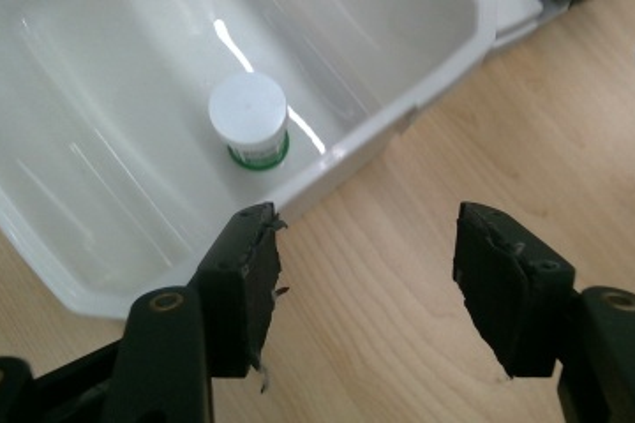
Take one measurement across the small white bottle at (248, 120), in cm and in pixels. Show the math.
Actual size ≈ 3.6 cm
Edges: (213, 122), (287, 119)
Size in the image = √((287 − 213)² + (122 − 119)²) = 74 px
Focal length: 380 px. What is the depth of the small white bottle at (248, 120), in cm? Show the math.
Depth = focal length × actual size ÷ size in the image = 380 × 3.6 ÷ 74 = 18.5 cm
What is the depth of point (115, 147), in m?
0.24
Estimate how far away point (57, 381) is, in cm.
6.0
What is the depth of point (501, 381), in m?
0.24
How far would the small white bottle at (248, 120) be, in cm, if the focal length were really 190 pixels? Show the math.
Depth = focal length × actual size ÷ size in the image = 190 × 3.6 ÷ 74 = 9.2 cm
